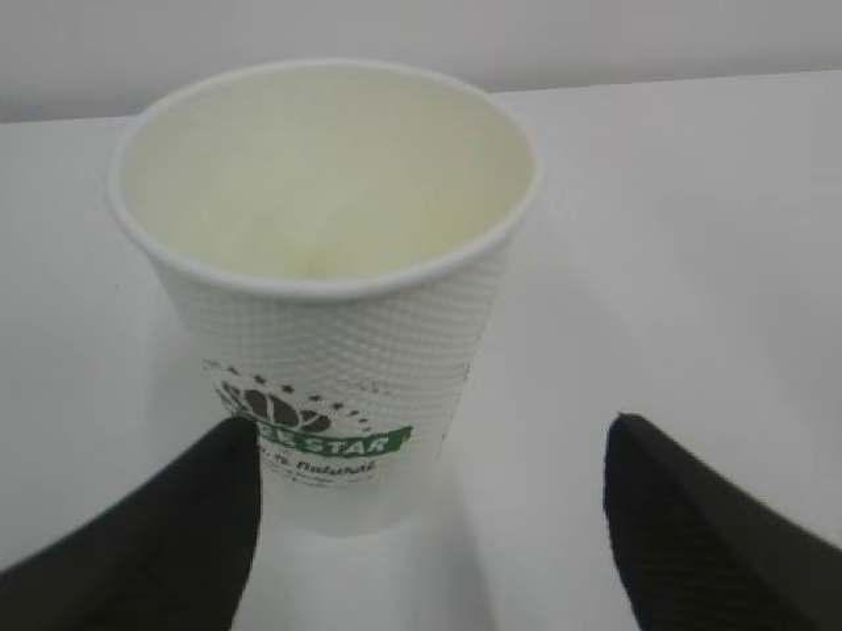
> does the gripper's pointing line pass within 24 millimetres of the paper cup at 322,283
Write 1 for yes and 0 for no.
0
